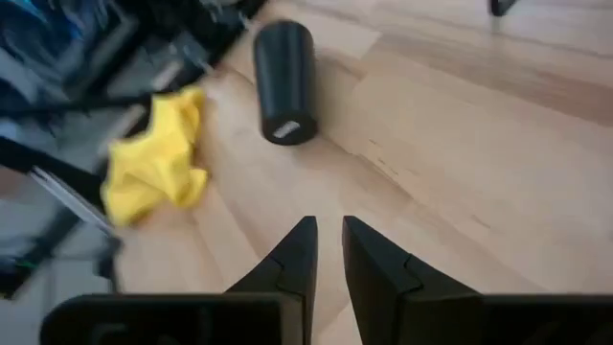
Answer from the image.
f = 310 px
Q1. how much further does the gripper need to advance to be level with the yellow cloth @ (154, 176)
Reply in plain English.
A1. Estimated 12.5 inches.

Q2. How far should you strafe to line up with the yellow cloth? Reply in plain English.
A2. Close to 8.9 inches left.

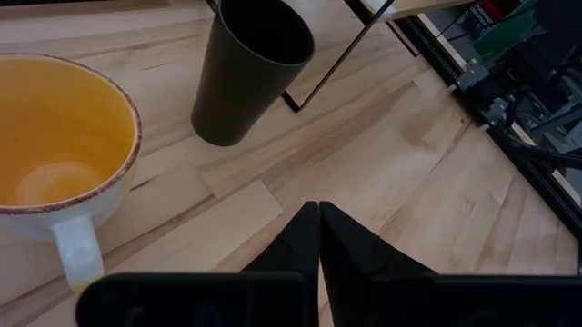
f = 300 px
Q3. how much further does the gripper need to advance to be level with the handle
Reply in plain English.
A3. Estimated 0.8 inches.

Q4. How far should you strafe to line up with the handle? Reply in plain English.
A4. Close to 4.4 inches left.

